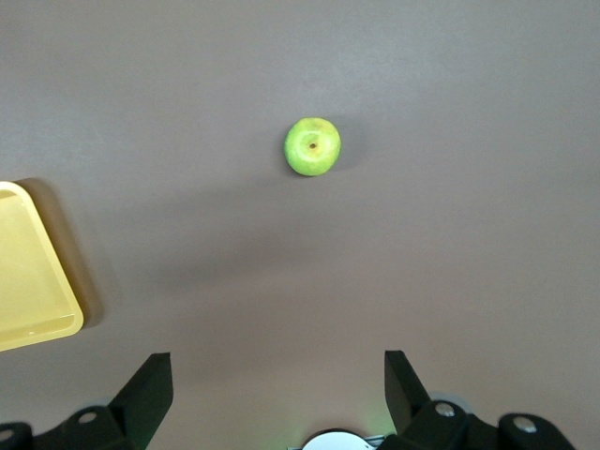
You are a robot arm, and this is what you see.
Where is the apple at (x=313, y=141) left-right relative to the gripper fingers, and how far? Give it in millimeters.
Probably 28 mm right.

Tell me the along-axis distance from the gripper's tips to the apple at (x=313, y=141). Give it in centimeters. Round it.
Still 32 cm.

